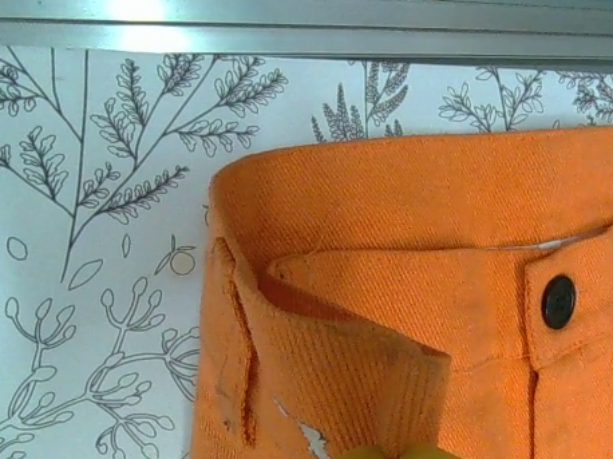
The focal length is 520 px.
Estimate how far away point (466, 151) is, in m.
0.178
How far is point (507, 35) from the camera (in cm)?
20.9
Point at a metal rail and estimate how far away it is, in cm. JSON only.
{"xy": [376, 4], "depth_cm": 19.1}
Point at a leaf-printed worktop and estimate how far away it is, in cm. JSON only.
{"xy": [70, 226], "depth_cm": 14.1}
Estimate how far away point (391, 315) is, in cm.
16.9
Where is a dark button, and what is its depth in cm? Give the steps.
Position in the image: (560, 301)
Opposite edges: (554, 329), (562, 275)
Apparent size = √((562 - 554)² + (329 - 275)²) = 55 px
Physical size ≈ 2.0 cm
Depth = focal length · physical size / apparent size = 520 · 2.0 / 55 = 18.9 cm
